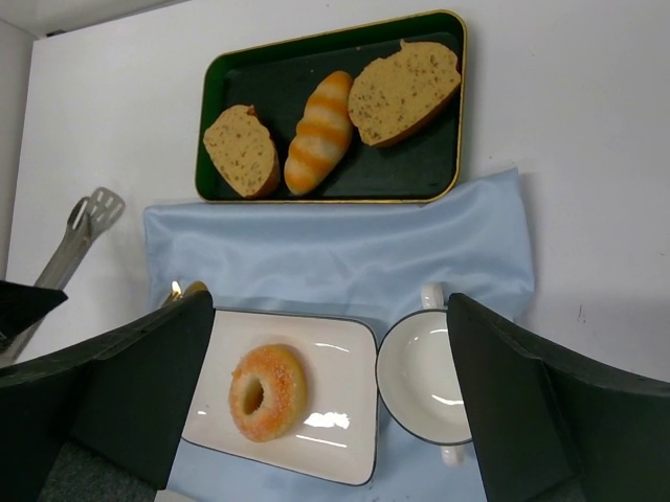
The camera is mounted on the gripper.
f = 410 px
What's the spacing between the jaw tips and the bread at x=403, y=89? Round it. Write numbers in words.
Twenty-nine centimetres.
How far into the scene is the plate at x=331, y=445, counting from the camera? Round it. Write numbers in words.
Forty centimetres.
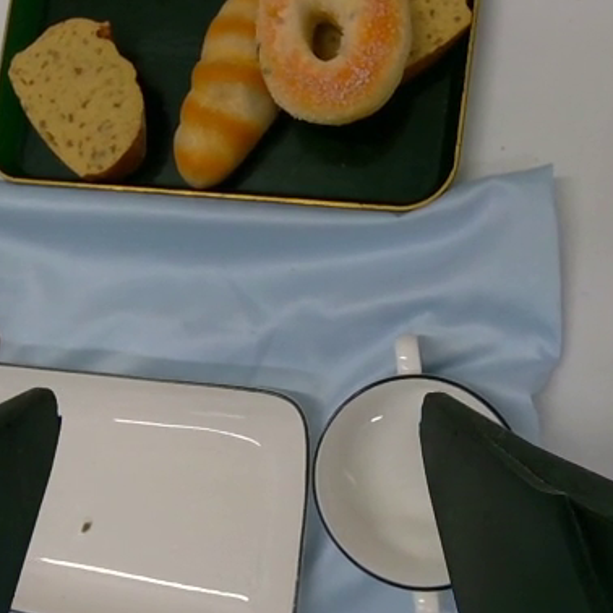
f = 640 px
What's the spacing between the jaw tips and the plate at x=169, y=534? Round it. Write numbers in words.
Twenty-seven centimetres.
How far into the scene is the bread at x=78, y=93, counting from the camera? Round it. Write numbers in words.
Forty-two centimetres.
